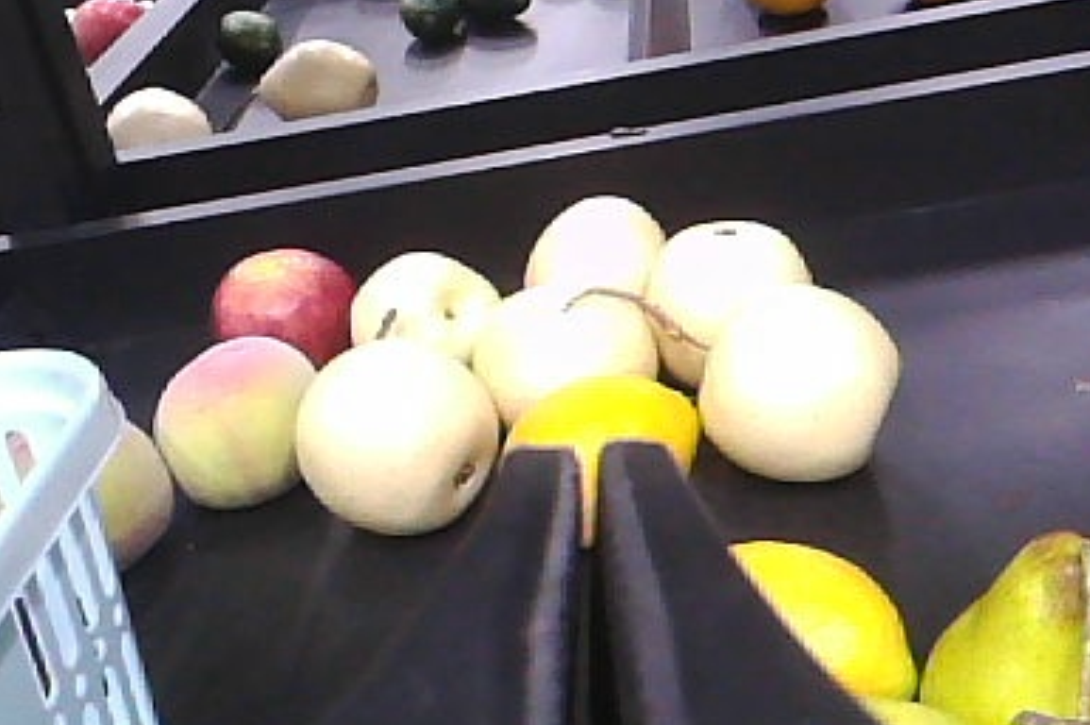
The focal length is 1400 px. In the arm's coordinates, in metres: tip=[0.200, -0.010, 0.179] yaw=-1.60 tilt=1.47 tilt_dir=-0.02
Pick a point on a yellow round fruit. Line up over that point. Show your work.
Yellow round fruit: at (839, 610)
Spot straight below the gripper: below the picture
Offset right in the picture: about 0.056 m
Offset up in the picture: about 0.237 m
Picture right, in the arm's axes = (cos(yaw), sin(yaw)) = (cos(-1.60), sin(-1.60)) = (-0.029, -1.000)
Picture up, in the arm's axes = (-sin(yaw), cos(yaw)) = (1.000, -0.029)
Move = offset right * picture right + offset up * picture up = 0.056 * (-0.029, -1.000) + 0.237 * (1.000, -0.029) = (0.235, -0.063) m
New position = tip + move = (0.200, -0.010) + (0.235, -0.063) = (0.435, -0.073) m
Length of the move = sqrt(0.235^2 + (-0.063)^2) = 0.243 m
Lined up to begin with (within 0.02 m)? 0.243 >= 0.02, so no
